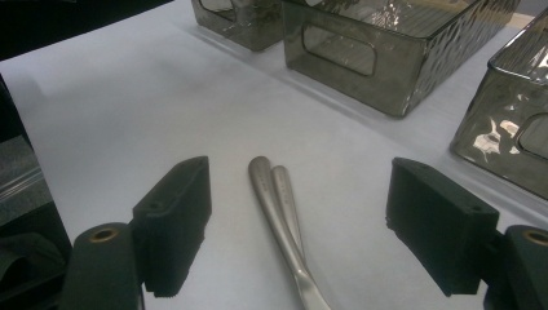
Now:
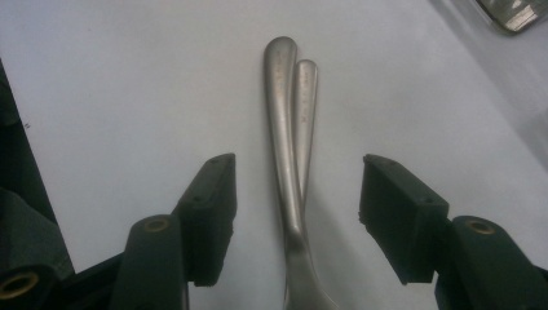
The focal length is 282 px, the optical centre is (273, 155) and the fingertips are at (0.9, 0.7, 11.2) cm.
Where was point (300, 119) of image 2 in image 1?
[283, 202]
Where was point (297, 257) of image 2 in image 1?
[308, 293]
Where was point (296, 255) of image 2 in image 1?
[306, 291]
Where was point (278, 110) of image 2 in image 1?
[266, 199]
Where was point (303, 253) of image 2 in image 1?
[311, 289]
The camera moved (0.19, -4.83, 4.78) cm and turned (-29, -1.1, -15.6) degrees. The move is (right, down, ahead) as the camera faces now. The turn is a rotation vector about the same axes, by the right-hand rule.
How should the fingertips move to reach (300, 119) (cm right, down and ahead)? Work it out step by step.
Match in image 1: (283, 202)
Lens distortion: small
Corrected for the turn = (283, 202) rotated by (29, 1.1, 15.6) degrees = (296, 59)
Parallax in y = 59 - 119 = -60 px
Pixels from centre = 59 - 155 = -96 px
Depth = (focal length * move down - pixels from centre * move ahead) / parallax = (282 * (-4.83) - (-96) * 4.78) / (-60) = (-1362.06 - (-458.88)) / (-60) = -903.18 / (-60) = 15.1 cm
Right of the camera = (x - centre x) * depth / focal length = (300 - 273) * 15.1 / 282 = 1.4 cm
Down from the camera = (y - centre y) * depth / focal length = (119 - 155) * 15.1 / 282 = -1.9 cm
From the fingertips = (right, down, depth) - fingertips = (1.4, -1.9, 15.1) - (0.9, 0.7, 11.2) = (0.5, -2.6, 3.9) cm
Is that point where the fingertips would close? no
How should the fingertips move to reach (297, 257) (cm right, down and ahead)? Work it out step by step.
Match in image 1: (308, 293)
Lens distortion: small
Corrected for the turn = (308, 293) rotated by (29, 1.1, 15.6) degrees = (293, 147)
Parallax in y = 147 - 257 = -110 px
Pixels from centre = 147 - 155 = -8 px
Depth = (focal length * move down - pixels from centre * move ahead) / parallax = (282 * (-4.83) - (-8) * 4.78) / (-110) = (-1362.06 - (-38.24)) / (-110) = -1323.82 / (-110) = 12.0 cm
Right of the camera = (x - centre x) * depth / focal length = (297 - 273) * 12.0 / 282 = 1.0 cm
Down from the camera = (y - centre y) * depth / focal length = (257 - 155) * 12.0 / 282 = 4.3 cm
From the fingertips = (right, down, depth) - fingertips = (1.0, 4.3, 12.0) - (0.9, 0.7, 11.2) = (0.1, 3.6, 0.8) cm
Is that point where the fingertips would close? no
